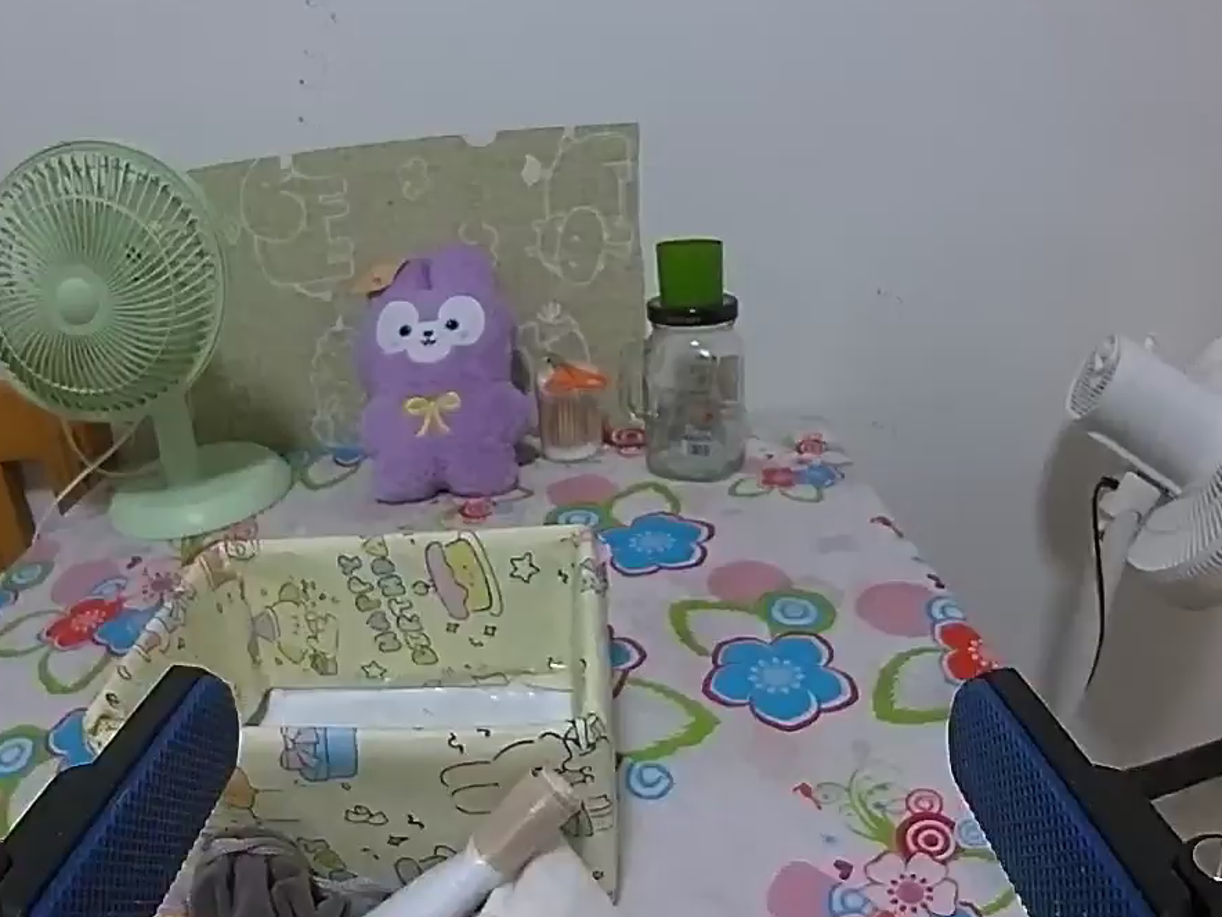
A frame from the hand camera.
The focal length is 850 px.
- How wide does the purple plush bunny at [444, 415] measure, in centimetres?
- I'd put it at 12.5 centimetres.
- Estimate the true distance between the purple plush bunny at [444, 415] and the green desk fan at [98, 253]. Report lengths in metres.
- Best guess: 0.291 metres.
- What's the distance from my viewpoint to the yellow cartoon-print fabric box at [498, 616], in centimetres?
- Maybe 40.3 centimetres.
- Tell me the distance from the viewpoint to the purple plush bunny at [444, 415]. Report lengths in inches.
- Around 25.7 inches.
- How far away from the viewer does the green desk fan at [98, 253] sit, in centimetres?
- That's 51.2 centimetres.
